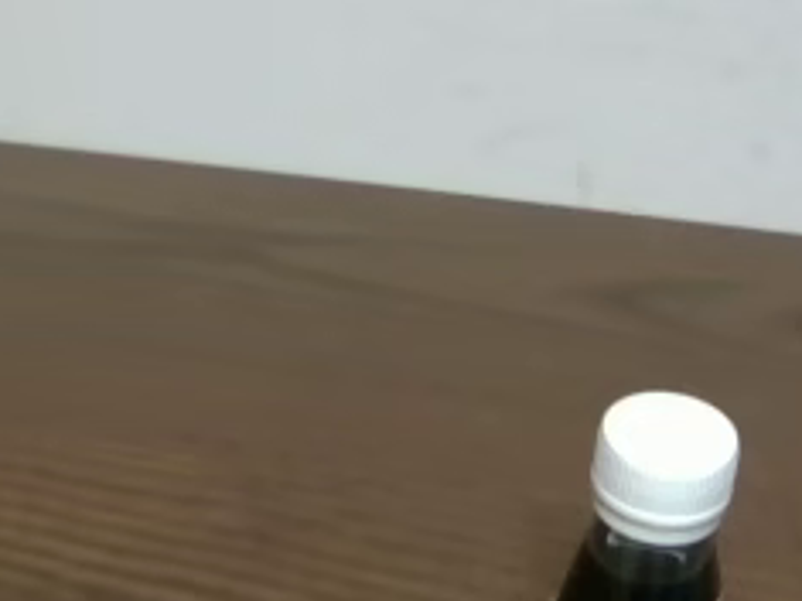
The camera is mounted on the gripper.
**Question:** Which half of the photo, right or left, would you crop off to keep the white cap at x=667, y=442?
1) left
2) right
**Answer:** 1

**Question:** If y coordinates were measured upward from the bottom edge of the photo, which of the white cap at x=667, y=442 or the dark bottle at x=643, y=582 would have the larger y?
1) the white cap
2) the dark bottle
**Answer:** 1

